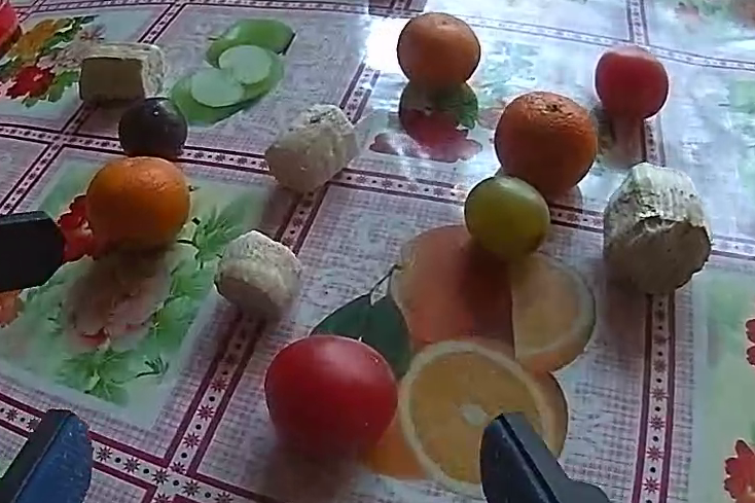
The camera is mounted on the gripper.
**Question:** Suppose the red tomato at x=328, y=390 doesn't move. Would the red round fruit at x=631, y=79 have to travel farther from the camera or closer to the camera to reach it?
**Answer:** closer

**Question:** Which is it in the photo: is the red tomato at x=328, y=390 up or down from the red round fruit at x=631, y=79?
**Answer:** down

**Question:** Seen in the photo, is the red round fruit at x=631, y=79 positioned left or right of the red tomato at x=328, y=390?
**Answer:** right

**Question:** Is the red tomato at x=328, y=390 too broad to fit between fingers with a 50 mm opening?
**Answer:** No.

